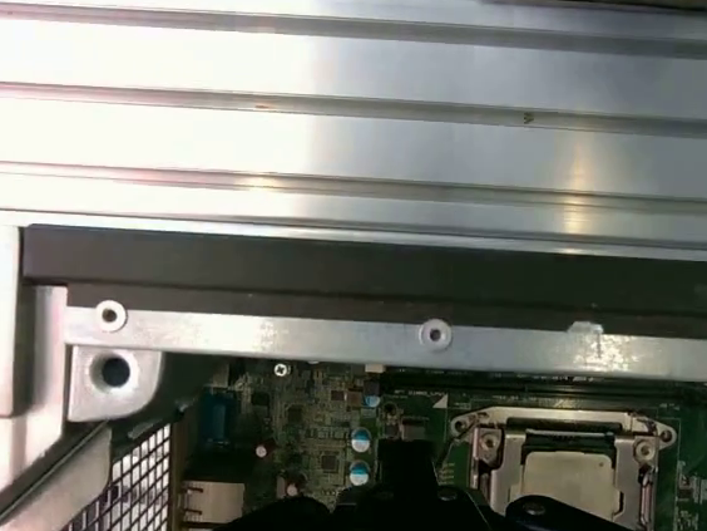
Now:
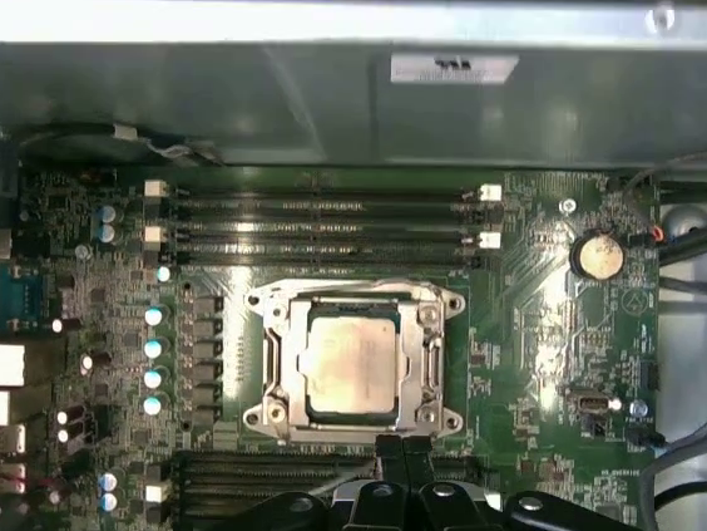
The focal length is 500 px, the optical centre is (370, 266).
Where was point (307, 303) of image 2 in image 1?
[521, 436]
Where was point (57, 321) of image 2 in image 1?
[260, 446]
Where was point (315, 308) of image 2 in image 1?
[529, 440]
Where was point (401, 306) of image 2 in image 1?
[617, 441]
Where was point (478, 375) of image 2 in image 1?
[685, 510]
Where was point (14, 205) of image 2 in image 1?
hidden
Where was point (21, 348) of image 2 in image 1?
[242, 485]
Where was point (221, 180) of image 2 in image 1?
hidden
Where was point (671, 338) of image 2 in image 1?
out of view
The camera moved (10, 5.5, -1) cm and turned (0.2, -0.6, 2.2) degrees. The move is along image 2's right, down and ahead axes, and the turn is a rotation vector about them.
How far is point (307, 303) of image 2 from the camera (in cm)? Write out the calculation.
Same point in image 1: (521, 436)
Lens distortion: small
Without the rotation = (521, 436) rotated by (-0.2, 0.6, -2.2) degrees = (533, 432)
Shift in x = 533 − 307 = 226 px
Pixels from centre = 533 − 370 = 163 px
Depth = (focal length × move right − pixels from centre × move ahead) ÷ shift = (500 × 10 − 163 × (-1)) ÷ 226 = (5000 − (-163)) ÷ 226 = 5163 ÷ 226 = 22.8 cm
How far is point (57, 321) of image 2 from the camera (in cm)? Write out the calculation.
Same point in image 1: (260, 446)
Lens distortion: small
Without the rotation = (260, 446) rotated by (-0.2, 0.6, -2.2) degrees = (272, 452)
Shift in x = 272 − 57 = 215 px
Pixels from centre = 272 − 370 = -98 px
Depth = (focal length × move right − pixels from centre × move ahead) ÷ shift = (500 × 10 − (-98) × (-1)) ÷ 215 = (5000 − 98) ÷ 215 = 4902 ÷ 215 = 22.8 cm
